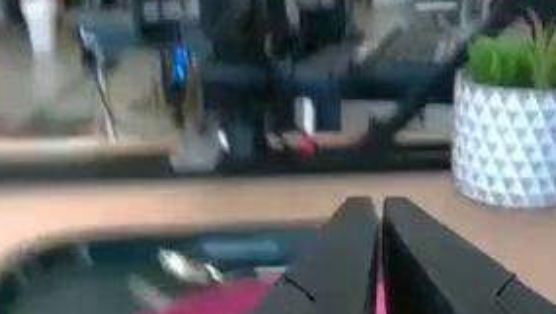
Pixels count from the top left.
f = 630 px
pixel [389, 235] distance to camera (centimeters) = 9
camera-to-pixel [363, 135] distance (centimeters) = 76
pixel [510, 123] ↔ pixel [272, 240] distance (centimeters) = 26
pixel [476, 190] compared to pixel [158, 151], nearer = pixel [476, 190]
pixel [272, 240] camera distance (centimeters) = 55
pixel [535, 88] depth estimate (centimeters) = 61
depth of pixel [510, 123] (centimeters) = 60
